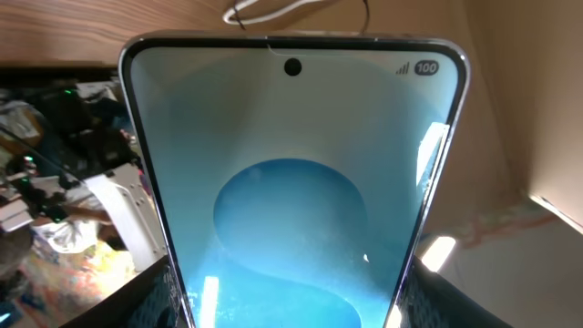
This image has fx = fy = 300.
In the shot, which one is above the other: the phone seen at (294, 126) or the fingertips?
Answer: the phone seen at (294, 126)
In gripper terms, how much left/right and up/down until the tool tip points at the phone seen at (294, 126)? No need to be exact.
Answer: right: 0 centimetres, up: 5 centimetres
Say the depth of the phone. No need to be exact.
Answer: 7 centimetres
